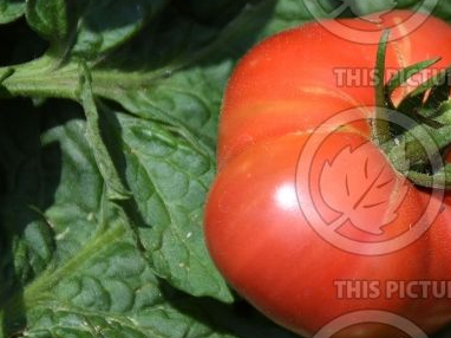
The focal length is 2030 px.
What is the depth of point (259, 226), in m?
0.455
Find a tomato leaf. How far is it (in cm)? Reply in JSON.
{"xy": [132, 300], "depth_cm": 49.2}
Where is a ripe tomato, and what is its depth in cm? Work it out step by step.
Pixel: (348, 189)
Opposite edges: (278, 36), (431, 331)
Apparent size = sqrt((431 - 278)^2 + (331 - 36)^2) = 332 px
Real size: about 7.6 cm
Depth = focal length * real size / apparent size = 2030 * 7.6 / 332 = 46.5 cm
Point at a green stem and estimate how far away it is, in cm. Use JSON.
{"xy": [12, 82], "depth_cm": 49.6}
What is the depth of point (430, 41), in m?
0.482
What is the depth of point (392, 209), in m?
0.454
